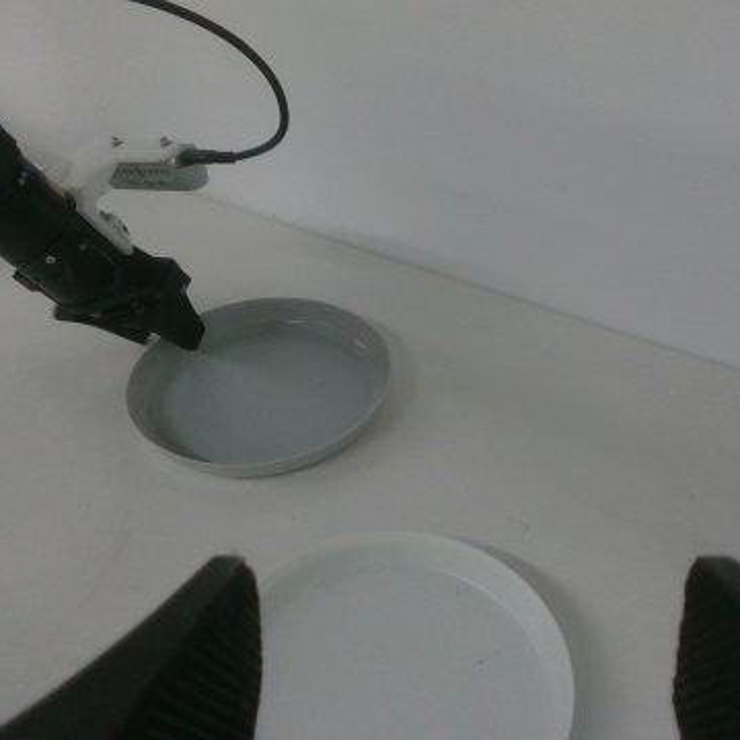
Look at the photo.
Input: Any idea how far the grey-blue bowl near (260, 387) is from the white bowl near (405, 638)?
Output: 0.223 meters
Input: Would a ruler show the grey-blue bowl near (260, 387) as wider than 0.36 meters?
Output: no
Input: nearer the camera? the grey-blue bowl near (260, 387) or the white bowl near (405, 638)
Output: The white bowl, by the look of it.
